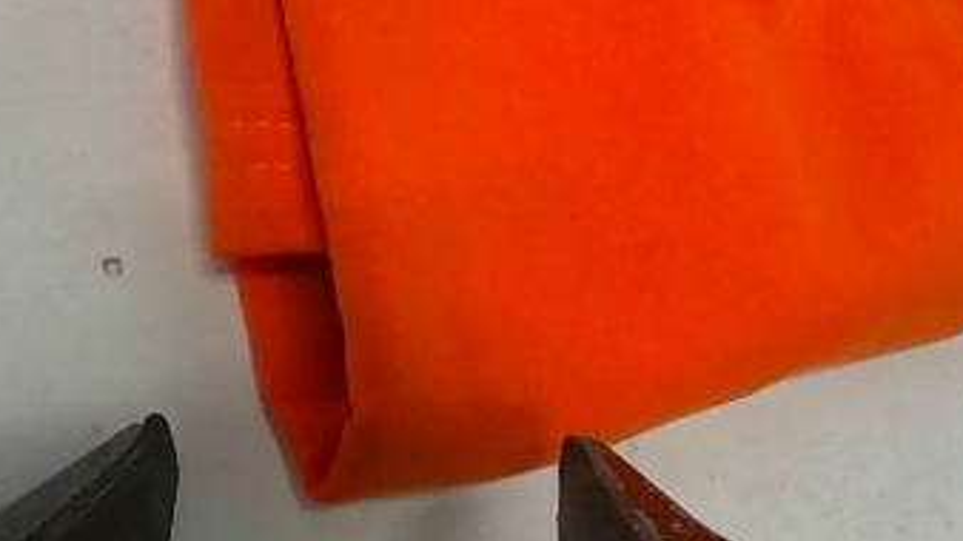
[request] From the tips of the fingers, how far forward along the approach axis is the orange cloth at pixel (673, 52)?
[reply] Around 7.6 cm
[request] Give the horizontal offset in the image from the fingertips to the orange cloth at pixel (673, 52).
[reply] Right by 5.1 cm
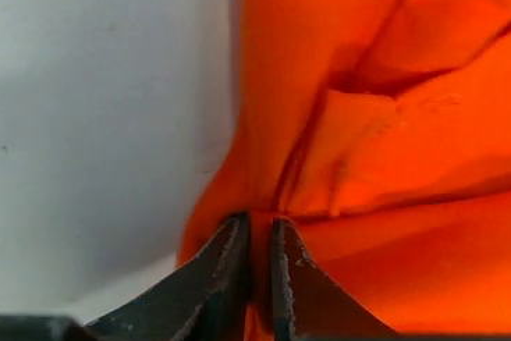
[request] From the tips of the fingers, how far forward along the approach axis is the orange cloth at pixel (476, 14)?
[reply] Around 5.3 cm
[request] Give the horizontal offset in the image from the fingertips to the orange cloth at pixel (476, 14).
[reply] Right by 6.2 cm
